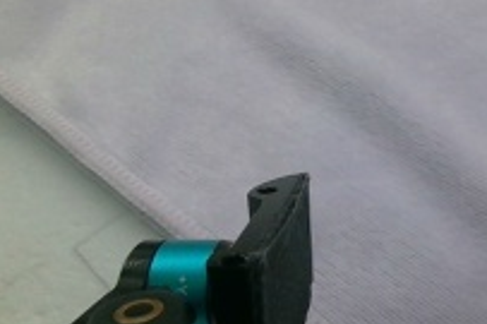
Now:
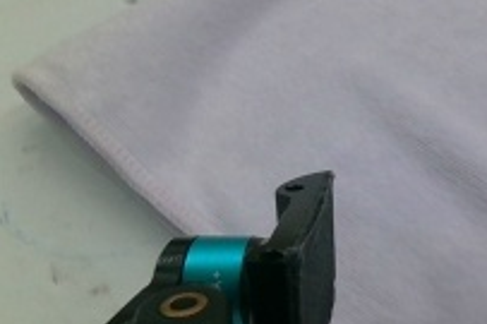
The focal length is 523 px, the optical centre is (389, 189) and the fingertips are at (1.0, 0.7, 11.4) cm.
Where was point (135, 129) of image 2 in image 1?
out of view
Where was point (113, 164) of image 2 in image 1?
out of view
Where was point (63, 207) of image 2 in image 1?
out of view
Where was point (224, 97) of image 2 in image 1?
[91, 12]
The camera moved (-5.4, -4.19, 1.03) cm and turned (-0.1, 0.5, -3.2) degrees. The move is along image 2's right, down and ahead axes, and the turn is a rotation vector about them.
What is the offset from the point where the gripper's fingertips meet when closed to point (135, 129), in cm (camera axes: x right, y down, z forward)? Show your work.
Same point in image 1: out of view, so can't triangulate
Depth ≈ 18.6 cm
Right of the camera = (x - centre x) · depth / focal length = (135 - 389) · 18.6 / 523 = -9.0 cm
Down from the camera = (y - centre y) · depth / focal length = (129 - 189) · 18.6 / 523 = -2.1 cm
From the fingertips = (right, down, depth) - fingertips = (-9.0, -2.1, 18.6) - (1.0, 0.7, 11.4) = (-10.0, -2.8, 7.2) cm
If I closed now, would that point be between the fingertips? no
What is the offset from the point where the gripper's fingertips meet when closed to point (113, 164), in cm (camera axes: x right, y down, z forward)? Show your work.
Same point in image 1: out of view, so can't triangulate
Depth ≈ 17.7 cm
Right of the camera = (x - centre x) · depth / focal length = (113 - 389) · 17.7 / 523 = -9.3 cm
Down from the camera = (y - centre y) · depth / focal length = (164 - 189) · 17.7 / 523 = -0.8 cm
From the fingertips = (right, down, depth) - fingertips = (-9.3, -0.8, 17.7) - (1.0, 0.7, 11.4) = (-10.3, -1.5, 6.3) cm
If I closed now, would that point be between the fingertips? no
